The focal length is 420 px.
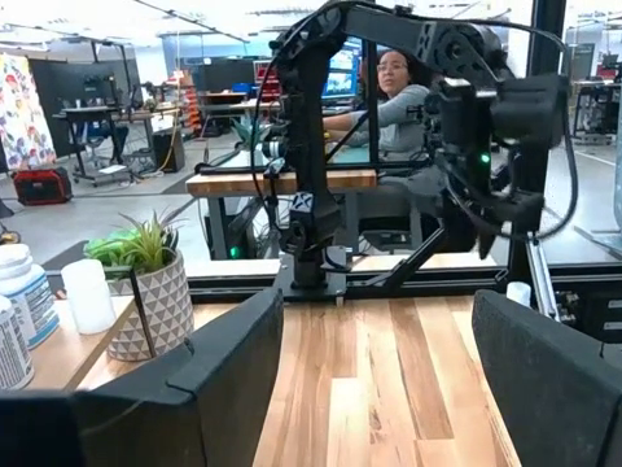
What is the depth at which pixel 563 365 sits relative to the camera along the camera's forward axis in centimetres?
6.6

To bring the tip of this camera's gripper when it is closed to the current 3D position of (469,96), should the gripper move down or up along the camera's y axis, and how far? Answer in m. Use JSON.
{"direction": "up", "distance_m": 0.173}

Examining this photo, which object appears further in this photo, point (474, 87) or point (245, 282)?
point (245, 282)

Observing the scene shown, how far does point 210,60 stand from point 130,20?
951 mm

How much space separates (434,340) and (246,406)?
56.1cm

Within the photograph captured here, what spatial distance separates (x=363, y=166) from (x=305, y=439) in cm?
126.7

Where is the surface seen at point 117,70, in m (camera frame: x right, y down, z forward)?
(-2.304, -1.943, 5.219)

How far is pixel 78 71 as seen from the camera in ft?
16.94

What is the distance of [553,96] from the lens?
0.43 meters

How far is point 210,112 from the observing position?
5.23 m

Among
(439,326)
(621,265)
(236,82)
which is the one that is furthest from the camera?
(236,82)

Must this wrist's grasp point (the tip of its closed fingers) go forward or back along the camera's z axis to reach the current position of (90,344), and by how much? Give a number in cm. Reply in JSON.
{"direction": "forward", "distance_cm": 27.9}

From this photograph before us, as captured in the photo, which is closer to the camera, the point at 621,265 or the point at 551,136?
the point at 551,136

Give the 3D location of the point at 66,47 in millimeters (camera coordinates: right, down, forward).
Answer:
(-2812, -2150, 5094)

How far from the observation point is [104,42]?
5.05m

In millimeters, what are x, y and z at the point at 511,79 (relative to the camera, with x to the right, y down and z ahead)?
(230, -177, 462)

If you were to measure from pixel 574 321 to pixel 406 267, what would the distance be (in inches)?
12.22

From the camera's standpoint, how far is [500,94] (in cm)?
46.1

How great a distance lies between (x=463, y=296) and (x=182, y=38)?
5.26m

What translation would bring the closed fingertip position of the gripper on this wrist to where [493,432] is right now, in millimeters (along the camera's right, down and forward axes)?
(173, 192, 318)

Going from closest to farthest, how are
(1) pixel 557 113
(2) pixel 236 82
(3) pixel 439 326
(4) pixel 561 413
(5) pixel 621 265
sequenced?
1. (4) pixel 561 413
2. (1) pixel 557 113
3. (3) pixel 439 326
4. (5) pixel 621 265
5. (2) pixel 236 82

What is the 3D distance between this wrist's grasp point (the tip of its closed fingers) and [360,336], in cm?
53.1

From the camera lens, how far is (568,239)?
2923mm

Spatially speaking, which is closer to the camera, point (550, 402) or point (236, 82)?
point (550, 402)

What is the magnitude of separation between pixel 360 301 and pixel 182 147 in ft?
16.78

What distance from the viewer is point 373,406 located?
0.48m

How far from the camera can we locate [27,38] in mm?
4984
